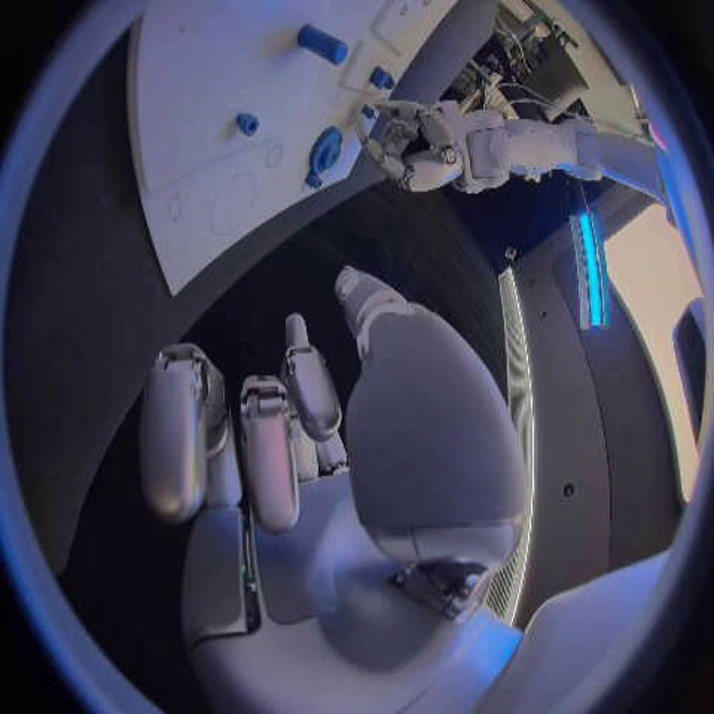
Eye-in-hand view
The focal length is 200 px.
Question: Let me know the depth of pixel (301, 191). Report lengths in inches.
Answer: 10.7 inches.

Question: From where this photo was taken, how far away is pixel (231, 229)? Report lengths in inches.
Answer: 7.7 inches.

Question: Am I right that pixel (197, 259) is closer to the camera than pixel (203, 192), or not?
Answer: Nope.

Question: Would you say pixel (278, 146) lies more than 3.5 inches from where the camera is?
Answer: Yep.

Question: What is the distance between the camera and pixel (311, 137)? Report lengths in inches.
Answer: 7.6 inches.

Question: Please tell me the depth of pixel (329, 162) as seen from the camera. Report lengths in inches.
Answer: 9.6 inches.

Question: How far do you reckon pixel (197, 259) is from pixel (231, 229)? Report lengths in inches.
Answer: 2.0 inches.

